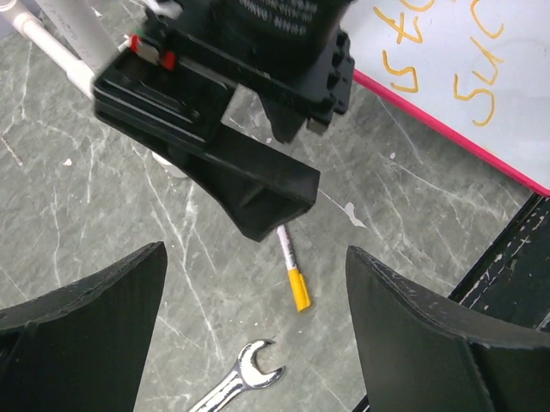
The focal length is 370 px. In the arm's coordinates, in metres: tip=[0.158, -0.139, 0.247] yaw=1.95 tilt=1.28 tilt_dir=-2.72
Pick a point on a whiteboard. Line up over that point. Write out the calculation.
Whiteboard: pixel (467, 60)
Where the gripper would land: (294, 315)
Error right in the picture ~ 0.161 m
Error up in the picture ~ 0.203 m
Picture right, in the arm's axes = (cos(yaw), sin(yaw)) = (cos(1.95), sin(1.95)) = (-0.370, 0.929)
Picture up, in the arm's axes = (-sin(yaw), cos(yaw)) = (-0.929, -0.370)
Move = error right * picture right + error up * picture up = 0.161 * (-0.370, 0.929) + 0.203 * (-0.929, -0.370) = (-0.248, 0.074) m
Goal = tip + move = (0.158, -0.139) + (-0.248, 0.074) = (-0.090, -0.065) m
Distance to move = sqrt((-0.248)**2 + 0.074**2) = 0.259 m
Already lined up (within 0.02 m)? 0.259 >= 0.02, so no
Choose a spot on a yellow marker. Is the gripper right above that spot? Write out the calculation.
Yellow marker: pixel (302, 300)
Where the gripper would land: (294, 315)
Error right in the picture ~ 0.009 m
Error up in the picture ~ 0.012 m
Picture right, in the arm's axes = (cos(yaw), sin(yaw)) = (cos(1.95), sin(1.95)) = (-0.370, 0.929)
Picture up, in the arm's axes = (-sin(yaw), cos(yaw)) = (-0.929, -0.370)
Move = error right * picture right + error up * picture up = 0.009 * (-0.370, 0.929) + 0.012 * (-0.929, -0.370) = (-0.014, 0.004) m
Goal = tip + move = (0.158, -0.139) + (-0.014, 0.004) = (0.144, -0.135) m
Distance to move = sqrt((-0.014)**2 + 0.004**2) = 0.015 m
Lined up (within 0.02 m)? 0.015 < 0.02, so yes
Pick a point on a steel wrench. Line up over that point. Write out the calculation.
Steel wrench: pixel (245, 378)
Where the gripper would land: (294, 315)
Error right in the picture ~ -0.047 m
Error up in the picture ~ -0.058 m
Picture right, in the arm's axes = (cos(yaw), sin(yaw)) = (cos(1.95), sin(1.95)) = (-0.370, 0.929)
Picture up, in the arm's axes = (-sin(yaw), cos(yaw)) = (-0.929, -0.370)
Move = error right * picture right + error up * picture up = -0.047 * (-0.370, 0.929) + (-0.058) * (-0.929, -0.370) = (0.071, -0.022) m
Goal = tip + move = (0.158, -0.139) + (0.071, -0.022) = (0.229, -0.161) m
Distance to move = sqrt(0.071**2 + (-0.022)**2) = 0.074 m
Already lined up (within 0.02 m)? 0.074 >= 0.02, so no
